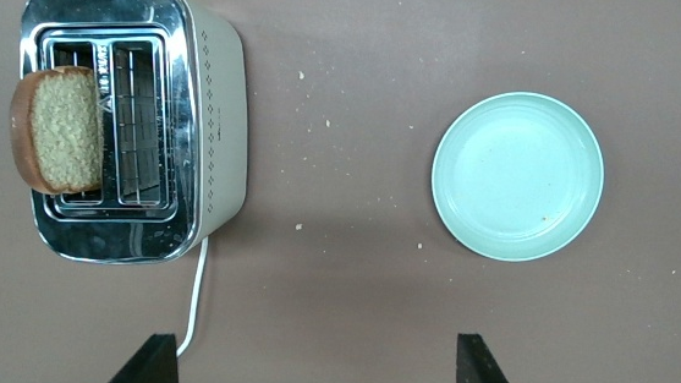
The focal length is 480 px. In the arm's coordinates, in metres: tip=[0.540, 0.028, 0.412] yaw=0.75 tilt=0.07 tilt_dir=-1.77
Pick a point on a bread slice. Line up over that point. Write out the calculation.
Bread slice: at (55, 116)
Spot straight below the gripper: (361, 170)
Offset right in the picture ≈ -0.236 m
Offset up in the picture ≈ 0.077 m
Picture right, in the arm's axes = (cos(yaw), sin(yaw)) = (cos(0.75), sin(0.75)) = (0.732, 0.682)
Picture up, in the arm's axes = (-sin(yaw), cos(yaw)) = (-0.682, 0.732)
Move = offset right × picture right + offset up × picture up = -0.236 × (0.732, 0.682) + 0.077 × (-0.682, 0.732) = (-0.225, -0.105) m
Target = tip + move = (0.540, 0.028) + (-0.225, -0.105) = (0.315, -0.077) m
Length of the move = √((-0.225)² + (-0.105)²) = 0.248 m
Lined up before the move (within 0.02 m)? 0.248 ≥ 0.02, so no
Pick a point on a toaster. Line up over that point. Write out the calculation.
Toaster: at (164, 58)
Spot straight below the gripper: (361, 170)
Offset right in the picture ≈ -0.154 m
Offset up in the picture ≈ 0.123 m
Picture right, in the arm's axes = (cos(yaw), sin(yaw)) = (cos(0.75), sin(0.75)) = (0.732, 0.682)
Picture up, in the arm's axes = (-sin(yaw), cos(yaw)) = (-0.682, 0.732)
Move = offset right × picture right + offset up × picture up = -0.154 × (0.732, 0.682) + 0.123 × (-0.682, 0.732) = (-0.197, -0.015) m
Target = tip + move = (0.540, 0.028) + (-0.197, -0.015) = (0.343, 0.013) m
Length of the move = √((-0.197)² + (-0.015)²) = 0.198 m
Lined up before the move (within 0.02 m)? 0.198 ≥ 0.02, so no
